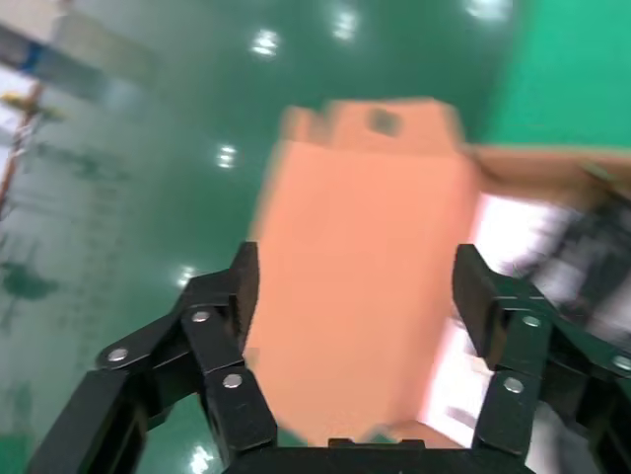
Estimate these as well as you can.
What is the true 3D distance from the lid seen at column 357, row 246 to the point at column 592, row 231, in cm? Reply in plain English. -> Looks like 16.1 cm.
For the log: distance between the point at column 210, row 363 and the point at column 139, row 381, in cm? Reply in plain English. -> The distance is about 1.9 cm.
